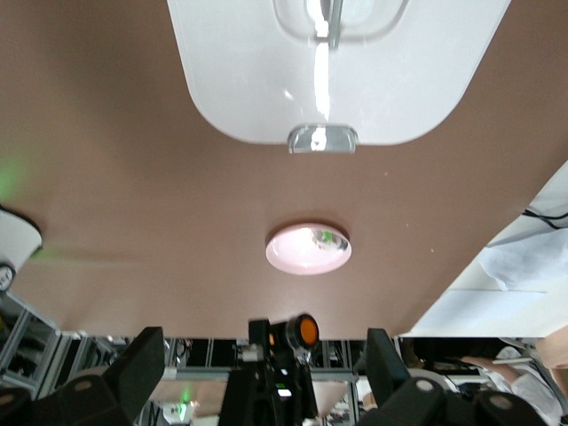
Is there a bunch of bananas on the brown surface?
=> No, there isn't.
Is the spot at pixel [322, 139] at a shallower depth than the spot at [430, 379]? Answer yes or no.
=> no
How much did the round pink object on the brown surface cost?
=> I can't tell its price from the photo.
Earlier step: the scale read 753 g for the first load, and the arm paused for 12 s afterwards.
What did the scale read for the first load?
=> The scale read 753 g.
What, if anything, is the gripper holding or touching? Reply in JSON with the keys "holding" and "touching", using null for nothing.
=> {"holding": null, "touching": null}
